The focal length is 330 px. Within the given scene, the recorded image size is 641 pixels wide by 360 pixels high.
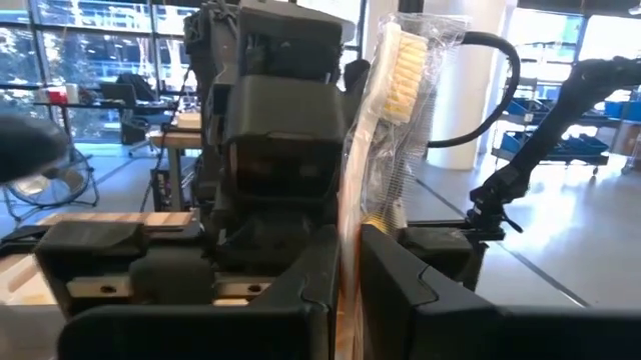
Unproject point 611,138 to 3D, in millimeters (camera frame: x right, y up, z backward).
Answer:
(3970, 612, -4407)

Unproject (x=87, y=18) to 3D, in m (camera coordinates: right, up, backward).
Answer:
(-2.931, 2.055, -3.999)

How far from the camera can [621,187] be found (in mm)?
4240

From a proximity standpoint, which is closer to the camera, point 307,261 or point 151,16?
point 307,261

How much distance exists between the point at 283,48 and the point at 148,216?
0.75 m

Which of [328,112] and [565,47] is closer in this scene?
[328,112]

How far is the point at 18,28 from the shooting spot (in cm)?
396.1

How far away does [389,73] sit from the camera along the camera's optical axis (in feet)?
0.35

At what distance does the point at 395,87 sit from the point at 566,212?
408.9cm

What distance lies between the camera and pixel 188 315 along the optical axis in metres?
0.03

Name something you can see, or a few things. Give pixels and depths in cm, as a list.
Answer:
- toothbrush (386,111): 10.9 cm

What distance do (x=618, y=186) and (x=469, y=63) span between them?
262.6 centimetres

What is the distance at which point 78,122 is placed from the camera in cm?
390.3

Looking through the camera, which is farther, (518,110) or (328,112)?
(518,110)

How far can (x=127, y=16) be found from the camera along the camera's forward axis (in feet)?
13.20

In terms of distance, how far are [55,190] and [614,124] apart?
6540 mm

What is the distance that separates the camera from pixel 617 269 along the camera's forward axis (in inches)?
89.78

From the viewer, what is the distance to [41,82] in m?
4.07
